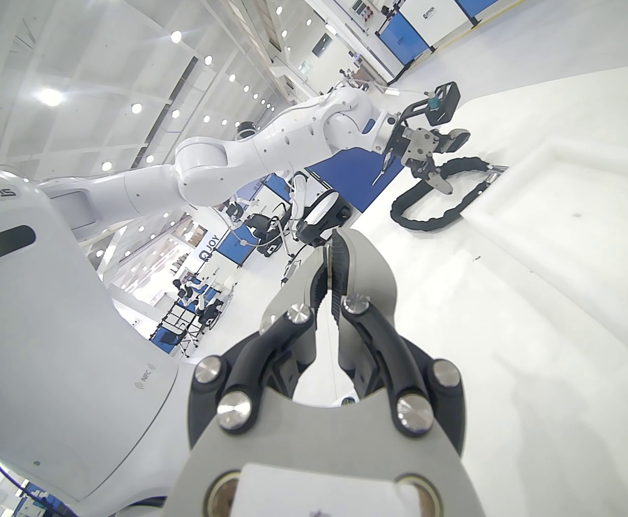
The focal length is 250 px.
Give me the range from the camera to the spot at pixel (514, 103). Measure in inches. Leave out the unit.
18.4
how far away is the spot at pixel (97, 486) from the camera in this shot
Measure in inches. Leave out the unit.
9.7
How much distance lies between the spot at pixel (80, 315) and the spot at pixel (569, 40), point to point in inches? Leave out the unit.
105.9
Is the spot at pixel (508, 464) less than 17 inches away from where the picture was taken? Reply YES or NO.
YES
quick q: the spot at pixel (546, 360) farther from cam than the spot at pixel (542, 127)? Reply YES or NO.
NO
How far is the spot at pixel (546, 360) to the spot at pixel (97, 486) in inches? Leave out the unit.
18.9
